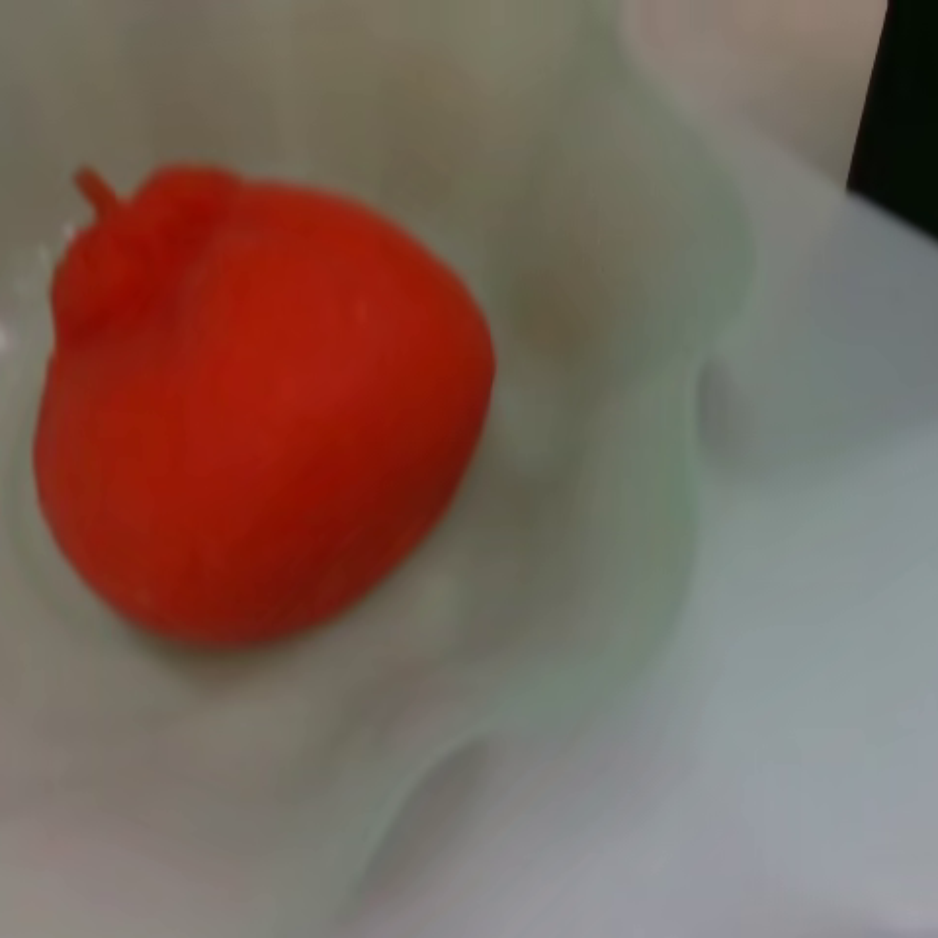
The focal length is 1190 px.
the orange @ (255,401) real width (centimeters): 8
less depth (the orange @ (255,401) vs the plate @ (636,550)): orange
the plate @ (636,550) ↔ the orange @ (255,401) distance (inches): 4
